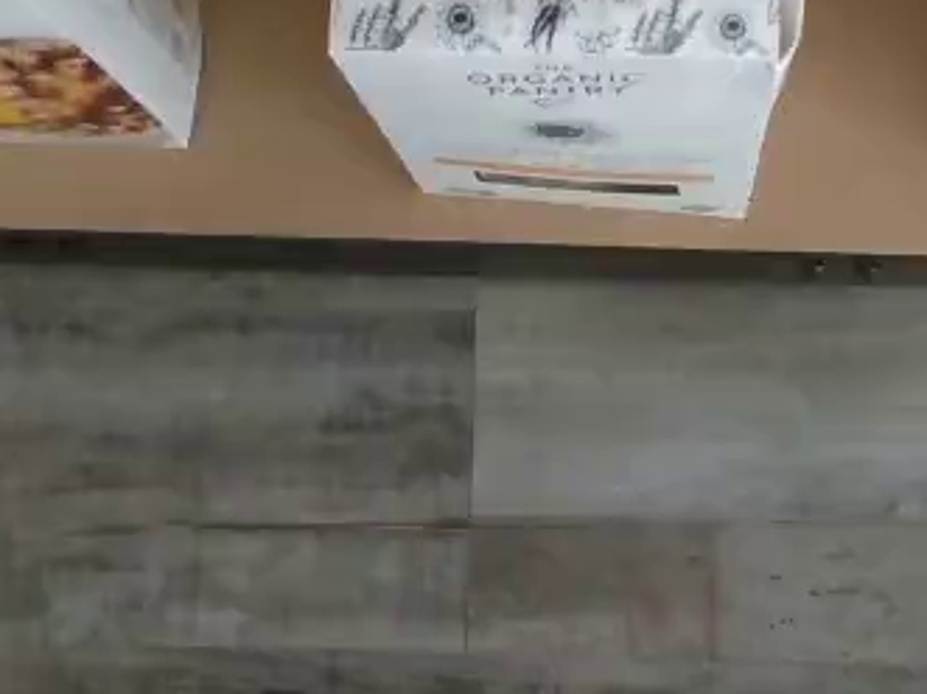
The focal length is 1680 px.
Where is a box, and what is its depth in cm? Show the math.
Pixel: (569, 23)
Edges: (335, 11), (799, 35)
Apparent size = sqrt((799 - 335)^2 + (35 - 11)^2) = 465 px
Real size ≈ 12.2 cm
Distance = focal length * real size / apparent size = 1680 * 12.2 / 465 = 44.1 cm
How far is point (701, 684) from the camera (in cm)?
65.0
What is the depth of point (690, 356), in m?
0.675
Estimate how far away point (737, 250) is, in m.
0.612
